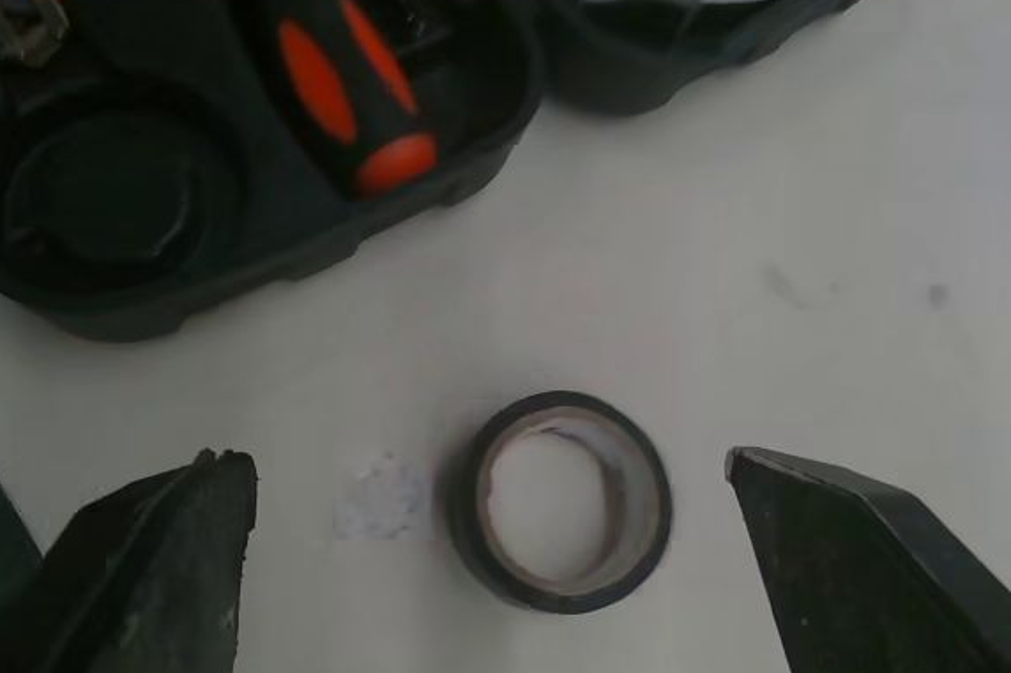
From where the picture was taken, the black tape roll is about 6.7 inches away.
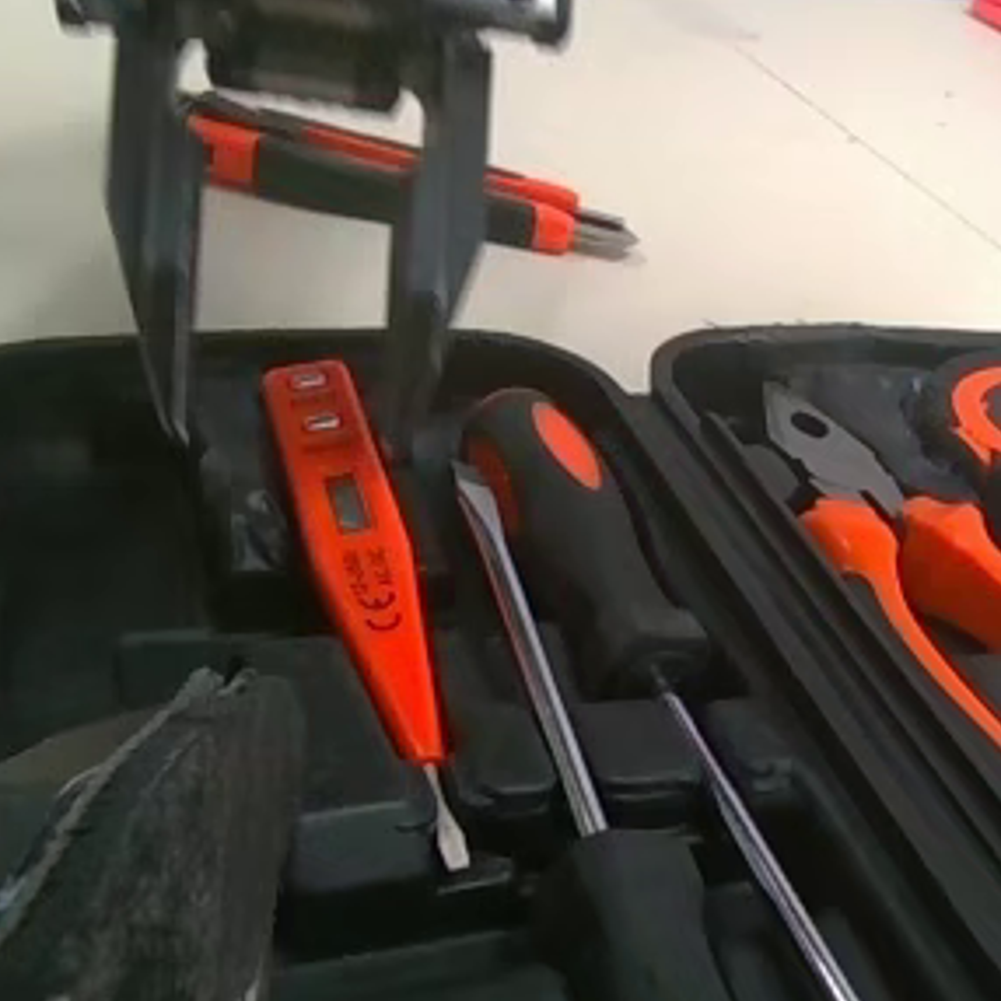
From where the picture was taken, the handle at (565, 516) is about 10.4 inches away.
